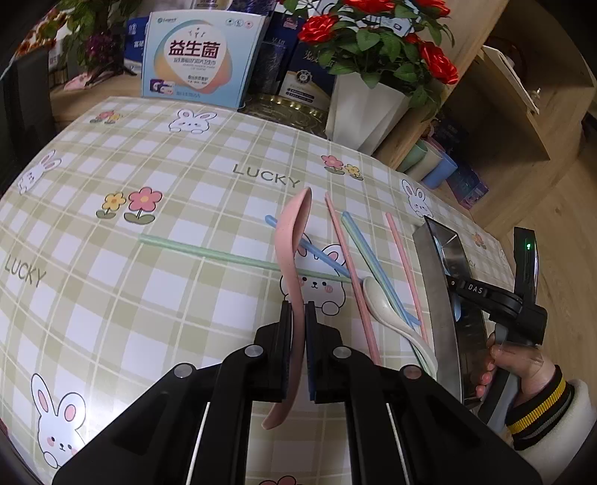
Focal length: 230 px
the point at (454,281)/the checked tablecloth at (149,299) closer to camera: The checked tablecloth at (149,299).
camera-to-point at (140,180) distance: 8.8 in.
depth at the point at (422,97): 10.5 in.
